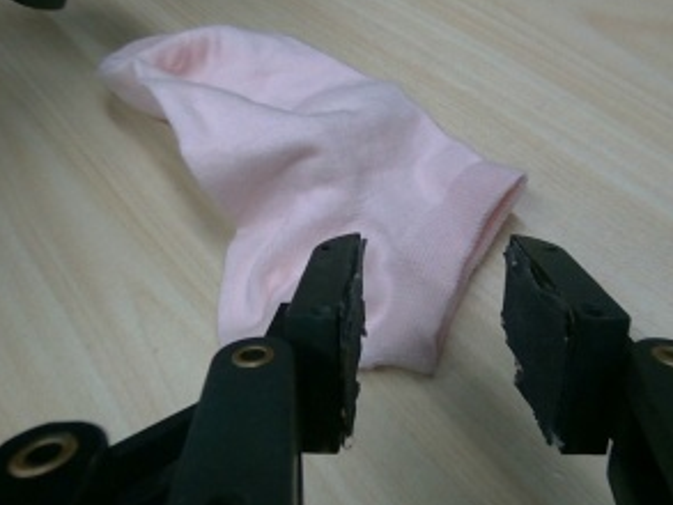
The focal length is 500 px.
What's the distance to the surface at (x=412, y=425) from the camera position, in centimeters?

About 13.0 centimeters

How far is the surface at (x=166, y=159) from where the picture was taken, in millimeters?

About 192 millimeters

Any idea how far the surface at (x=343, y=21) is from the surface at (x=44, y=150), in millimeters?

About 129 millimeters

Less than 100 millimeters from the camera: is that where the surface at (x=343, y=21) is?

No

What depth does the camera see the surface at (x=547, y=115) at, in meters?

About 0.157 meters

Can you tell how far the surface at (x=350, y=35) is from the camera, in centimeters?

About 19.5 centimeters

